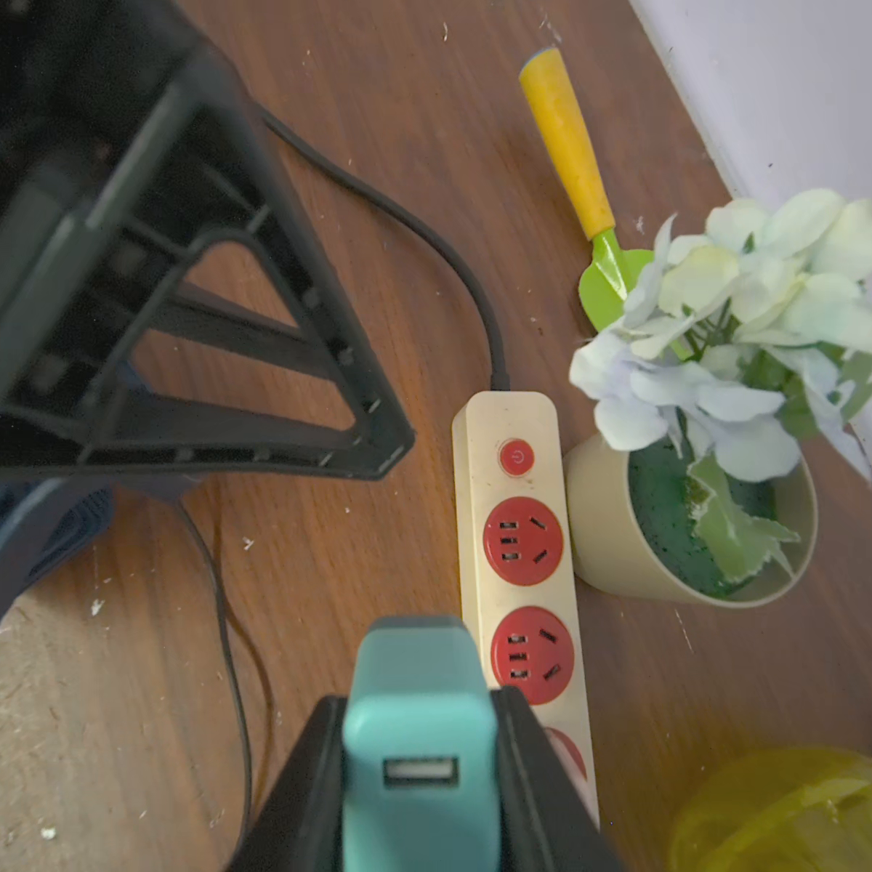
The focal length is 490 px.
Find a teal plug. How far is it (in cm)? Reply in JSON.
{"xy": [418, 716], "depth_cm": 7.2}
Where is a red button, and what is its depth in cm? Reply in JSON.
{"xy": [516, 452], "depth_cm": 23.2}
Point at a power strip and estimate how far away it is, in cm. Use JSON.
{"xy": [511, 495], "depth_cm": 22.7}
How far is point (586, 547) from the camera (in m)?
0.219
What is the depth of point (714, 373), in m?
0.139
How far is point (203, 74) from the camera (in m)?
0.067
